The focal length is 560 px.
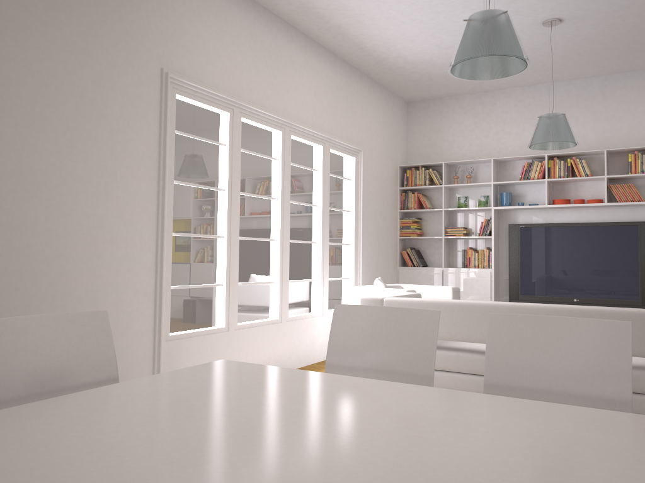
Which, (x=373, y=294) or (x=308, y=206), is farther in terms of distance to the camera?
(x=308, y=206)

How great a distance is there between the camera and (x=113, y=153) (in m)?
3.76

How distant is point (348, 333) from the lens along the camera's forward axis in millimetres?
2367

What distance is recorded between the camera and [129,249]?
12.7ft

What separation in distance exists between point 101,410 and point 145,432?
0.24 m

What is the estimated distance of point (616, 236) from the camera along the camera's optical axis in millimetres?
6793

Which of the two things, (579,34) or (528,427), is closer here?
(528,427)

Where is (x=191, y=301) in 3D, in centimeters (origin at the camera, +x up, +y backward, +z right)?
(-57, -445, -105)

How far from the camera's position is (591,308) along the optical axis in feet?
10.8

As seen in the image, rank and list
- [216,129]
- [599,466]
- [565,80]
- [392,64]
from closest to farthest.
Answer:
1. [599,466]
2. [216,129]
3. [392,64]
4. [565,80]

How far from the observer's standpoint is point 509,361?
79.4 inches

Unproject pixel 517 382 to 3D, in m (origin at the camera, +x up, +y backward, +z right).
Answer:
(-0.54, -1.99, 0.69)

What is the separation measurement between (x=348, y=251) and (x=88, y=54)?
154 inches

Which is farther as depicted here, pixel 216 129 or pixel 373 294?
pixel 373 294

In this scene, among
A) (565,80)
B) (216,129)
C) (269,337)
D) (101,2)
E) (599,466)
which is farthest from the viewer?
(565,80)

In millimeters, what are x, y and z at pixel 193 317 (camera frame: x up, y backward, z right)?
(-706, -4469, -1036)

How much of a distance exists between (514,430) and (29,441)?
109 centimetres

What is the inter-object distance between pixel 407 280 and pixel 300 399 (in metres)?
6.44

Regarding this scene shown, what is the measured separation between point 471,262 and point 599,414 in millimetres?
6182

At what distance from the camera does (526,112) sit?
757cm

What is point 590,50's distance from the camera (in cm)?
628

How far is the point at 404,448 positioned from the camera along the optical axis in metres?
1.19

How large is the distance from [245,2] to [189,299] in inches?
106
